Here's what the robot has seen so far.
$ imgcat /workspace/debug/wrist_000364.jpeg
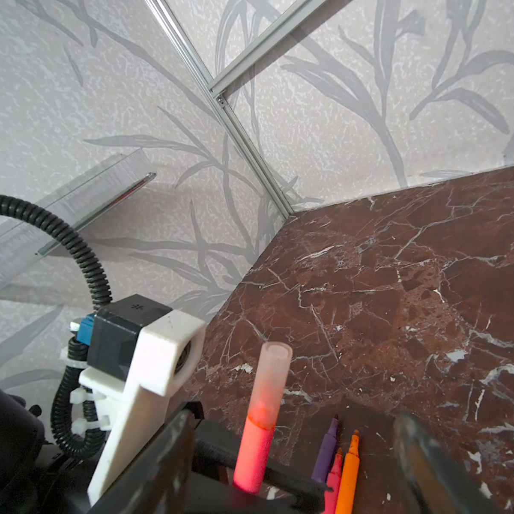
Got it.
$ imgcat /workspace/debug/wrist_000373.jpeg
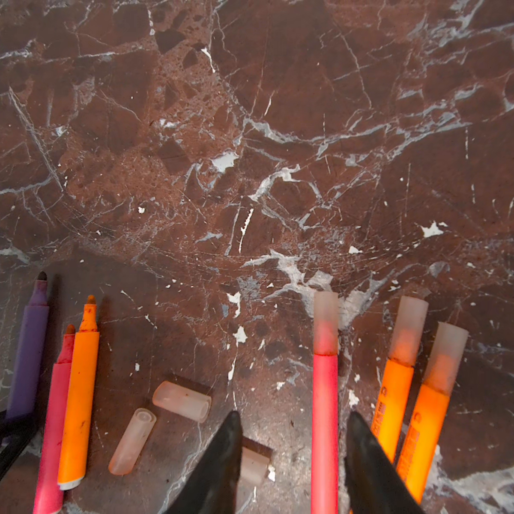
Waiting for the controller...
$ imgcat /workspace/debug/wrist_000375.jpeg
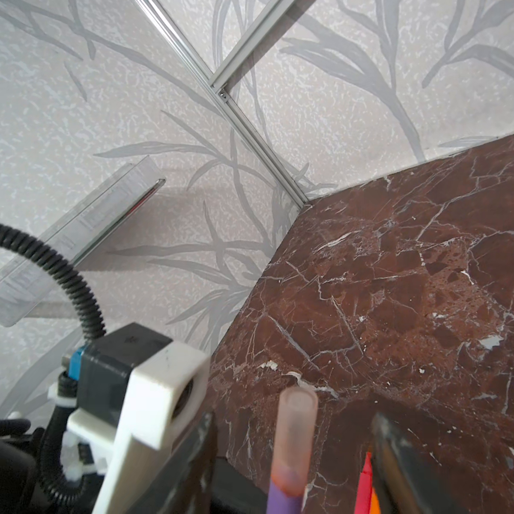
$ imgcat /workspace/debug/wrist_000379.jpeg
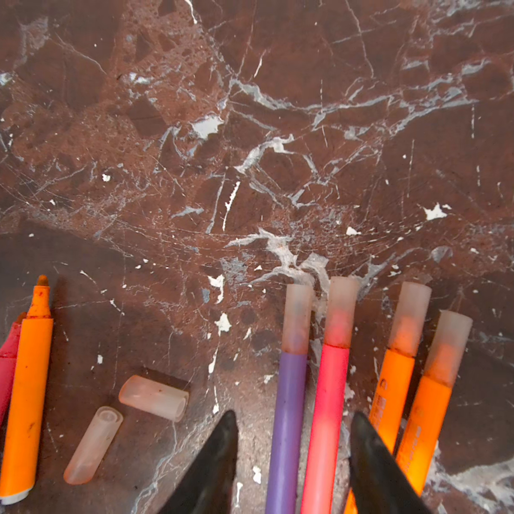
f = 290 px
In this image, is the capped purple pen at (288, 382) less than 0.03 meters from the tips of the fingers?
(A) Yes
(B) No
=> B
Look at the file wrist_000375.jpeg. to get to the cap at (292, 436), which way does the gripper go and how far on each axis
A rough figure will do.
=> 0.00 meters right / 0.02 meters down / 0.01 meters forward
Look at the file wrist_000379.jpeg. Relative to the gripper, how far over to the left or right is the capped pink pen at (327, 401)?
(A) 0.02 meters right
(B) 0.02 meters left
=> A
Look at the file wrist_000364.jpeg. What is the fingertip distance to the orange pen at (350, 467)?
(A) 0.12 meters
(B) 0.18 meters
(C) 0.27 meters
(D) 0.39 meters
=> C
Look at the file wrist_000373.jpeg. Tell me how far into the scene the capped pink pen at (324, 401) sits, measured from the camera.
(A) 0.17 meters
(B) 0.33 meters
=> A
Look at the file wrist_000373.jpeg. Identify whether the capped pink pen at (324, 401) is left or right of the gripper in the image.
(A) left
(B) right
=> B
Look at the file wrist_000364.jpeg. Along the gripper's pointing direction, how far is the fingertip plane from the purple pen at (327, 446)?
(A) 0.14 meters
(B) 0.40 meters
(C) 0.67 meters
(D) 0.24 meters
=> A
